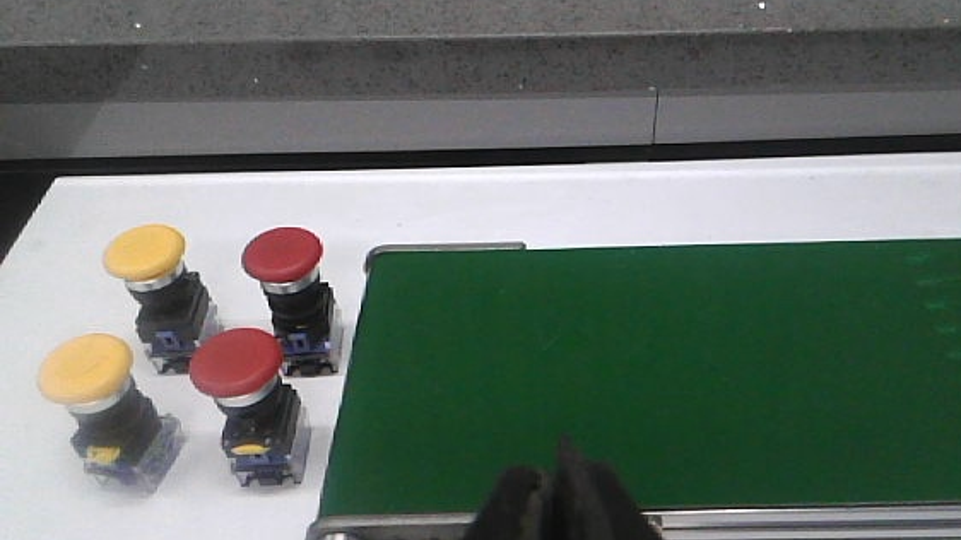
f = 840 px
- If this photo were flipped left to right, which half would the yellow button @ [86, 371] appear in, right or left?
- Right.
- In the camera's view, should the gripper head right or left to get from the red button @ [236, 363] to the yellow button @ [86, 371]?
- Left.
